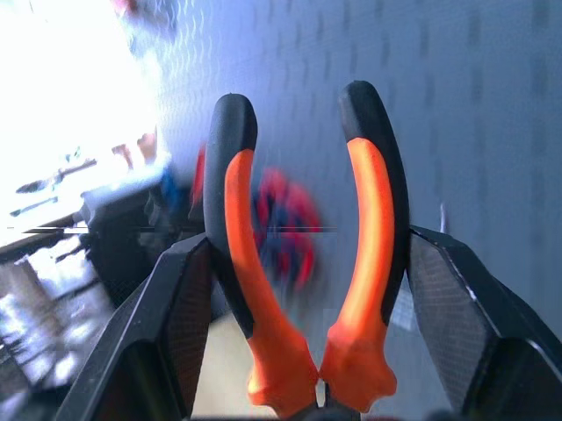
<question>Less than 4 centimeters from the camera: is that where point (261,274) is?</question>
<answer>No.</answer>
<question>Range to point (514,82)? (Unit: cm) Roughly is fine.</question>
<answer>13 centimeters.</answer>
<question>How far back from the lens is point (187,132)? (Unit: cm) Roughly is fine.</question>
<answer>Point (187,132) sits about 45 centimeters away.</answer>
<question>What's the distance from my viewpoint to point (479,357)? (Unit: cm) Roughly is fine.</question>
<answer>Around 6 centimeters.</answer>
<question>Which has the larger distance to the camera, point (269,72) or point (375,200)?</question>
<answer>Point (269,72).</answer>
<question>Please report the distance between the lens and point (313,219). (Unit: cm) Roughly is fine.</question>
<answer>The camera is 28 centimeters from point (313,219).</answer>
